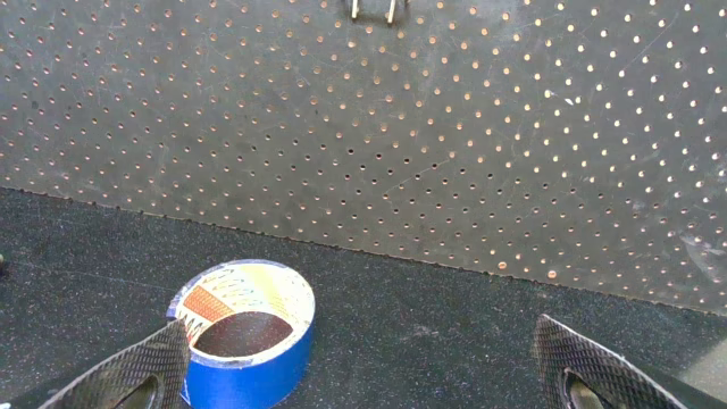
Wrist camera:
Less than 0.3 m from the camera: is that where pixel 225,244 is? Nope.
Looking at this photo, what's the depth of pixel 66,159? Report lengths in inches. Close to 14.7 in.
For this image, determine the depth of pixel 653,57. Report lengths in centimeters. Somewhere near 27.7 cm.
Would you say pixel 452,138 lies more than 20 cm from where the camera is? Yep.
